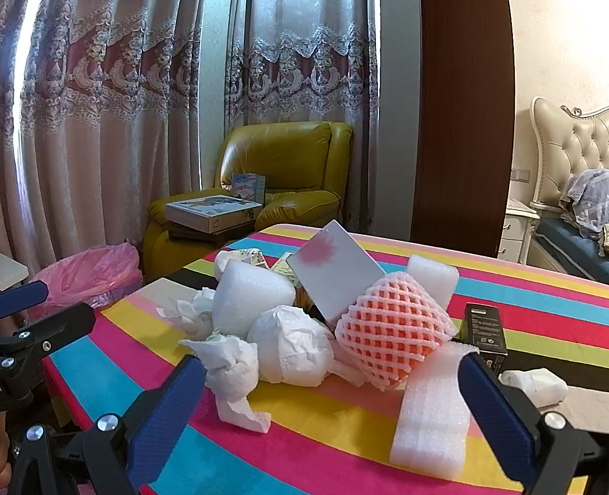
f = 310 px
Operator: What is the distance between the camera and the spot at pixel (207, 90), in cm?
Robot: ~177.5 cm.
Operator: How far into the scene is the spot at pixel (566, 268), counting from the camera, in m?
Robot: ~1.113 m.
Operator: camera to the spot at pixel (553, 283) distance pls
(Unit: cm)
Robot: ~40.0 cm.
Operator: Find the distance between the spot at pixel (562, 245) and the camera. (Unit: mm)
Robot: ~1191 mm.
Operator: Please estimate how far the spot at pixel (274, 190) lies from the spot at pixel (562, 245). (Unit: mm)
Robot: ~1643 mm.
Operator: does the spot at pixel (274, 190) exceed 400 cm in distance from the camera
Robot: No.
